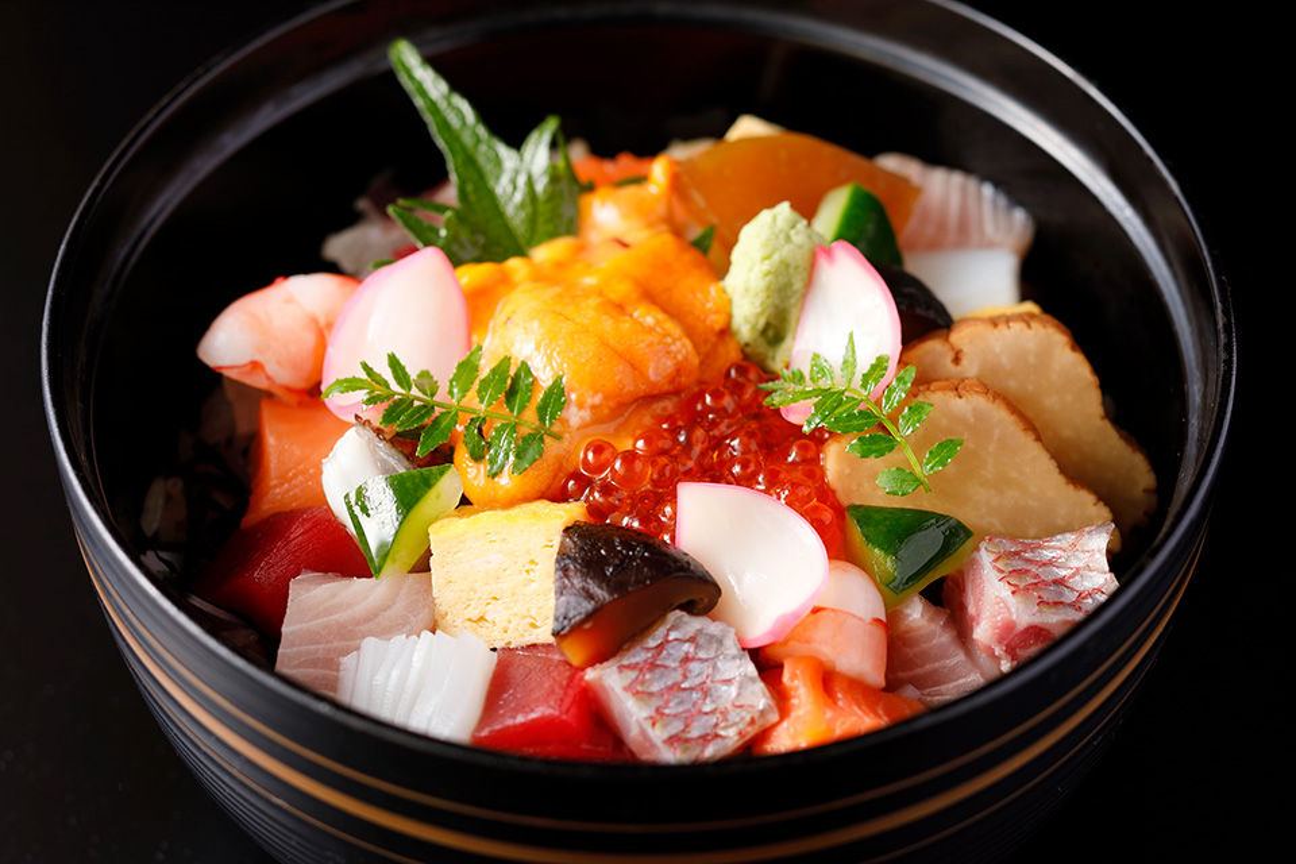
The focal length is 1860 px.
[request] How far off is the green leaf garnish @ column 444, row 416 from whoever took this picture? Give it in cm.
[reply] Approximately 25.7 cm
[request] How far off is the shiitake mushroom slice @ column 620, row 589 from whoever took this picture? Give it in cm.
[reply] Approximately 23.3 cm
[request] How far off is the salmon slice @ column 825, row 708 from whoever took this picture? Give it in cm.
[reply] Approximately 23.5 cm
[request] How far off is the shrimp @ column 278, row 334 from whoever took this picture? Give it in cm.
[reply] Approximately 28.1 cm
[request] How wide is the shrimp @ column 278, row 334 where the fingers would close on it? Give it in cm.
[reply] Approximately 1.7 cm
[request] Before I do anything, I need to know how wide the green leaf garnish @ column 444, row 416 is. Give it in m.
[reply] Approximately 0.015 m
